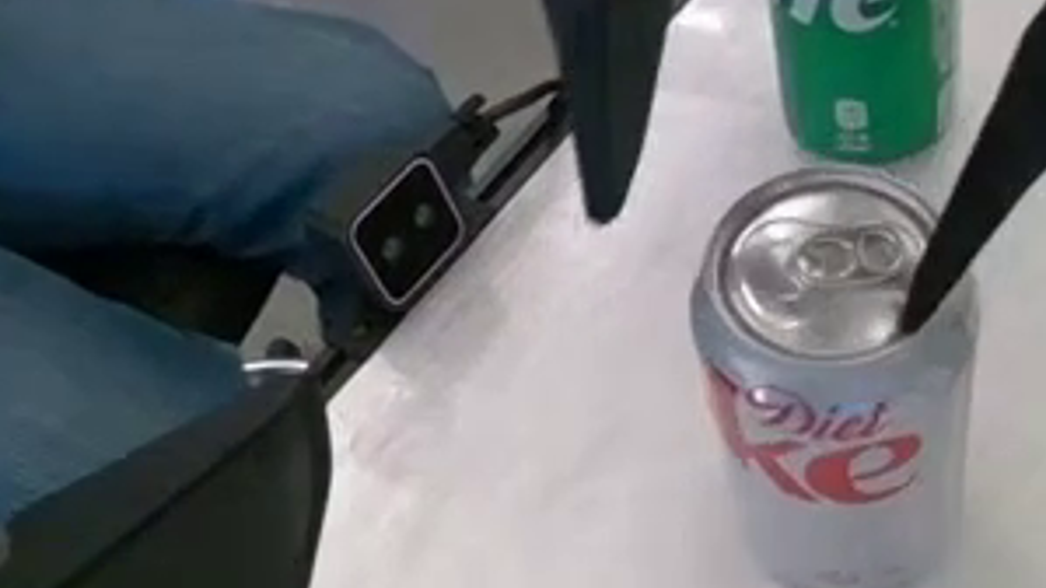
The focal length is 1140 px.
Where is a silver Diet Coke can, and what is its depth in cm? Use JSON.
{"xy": [841, 397], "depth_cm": 24.2}
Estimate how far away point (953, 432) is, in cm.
27.0
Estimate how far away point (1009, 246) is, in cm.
39.3
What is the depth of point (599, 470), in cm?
36.6
